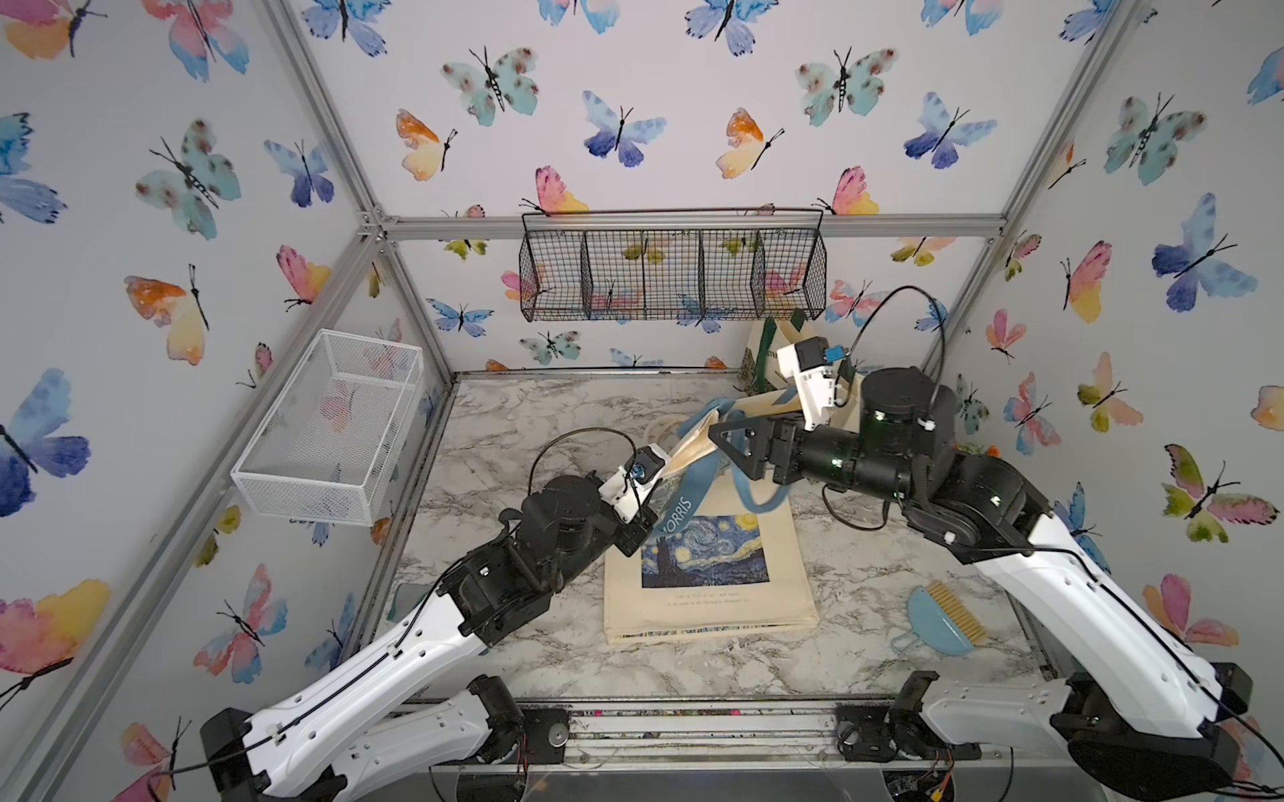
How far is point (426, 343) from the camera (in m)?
1.159
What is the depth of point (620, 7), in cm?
72.9
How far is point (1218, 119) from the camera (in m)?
0.616
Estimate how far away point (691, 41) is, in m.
0.754
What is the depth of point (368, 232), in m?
0.924
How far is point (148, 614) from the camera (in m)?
0.499
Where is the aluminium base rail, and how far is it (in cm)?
(875, 734), 74.8 cm
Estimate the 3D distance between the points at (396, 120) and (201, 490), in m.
0.643
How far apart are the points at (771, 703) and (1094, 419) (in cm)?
67.0
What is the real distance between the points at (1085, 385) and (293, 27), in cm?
129.8
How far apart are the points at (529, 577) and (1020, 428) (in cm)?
93.2
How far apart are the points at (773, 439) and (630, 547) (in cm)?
22.4
